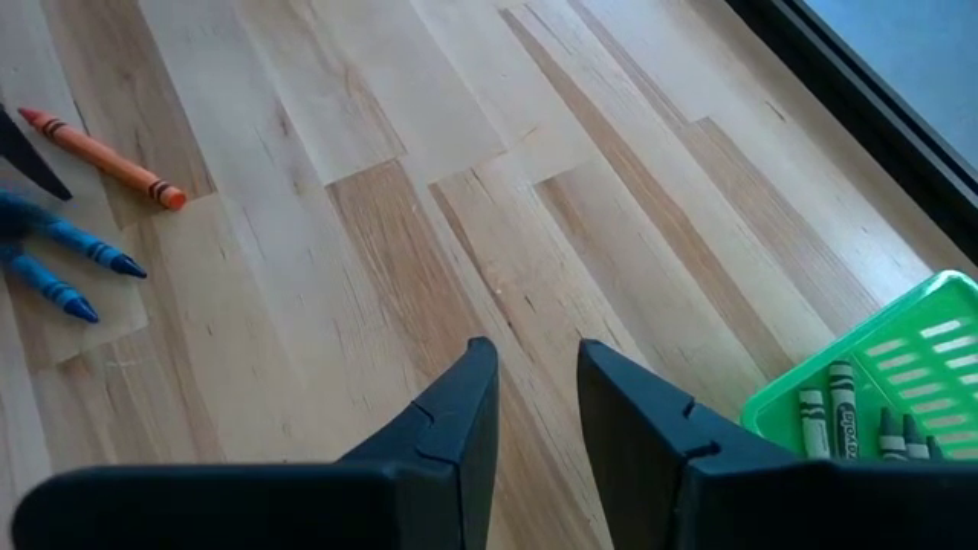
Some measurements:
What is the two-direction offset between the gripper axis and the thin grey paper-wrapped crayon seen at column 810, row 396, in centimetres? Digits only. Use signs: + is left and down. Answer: -12.4, 6.8
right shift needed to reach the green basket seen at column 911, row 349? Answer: Yes.
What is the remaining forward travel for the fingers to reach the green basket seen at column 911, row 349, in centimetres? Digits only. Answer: 8.5
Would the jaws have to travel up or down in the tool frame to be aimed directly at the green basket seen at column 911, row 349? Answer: down
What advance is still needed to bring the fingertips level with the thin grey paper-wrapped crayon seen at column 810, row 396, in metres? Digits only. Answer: 0.085
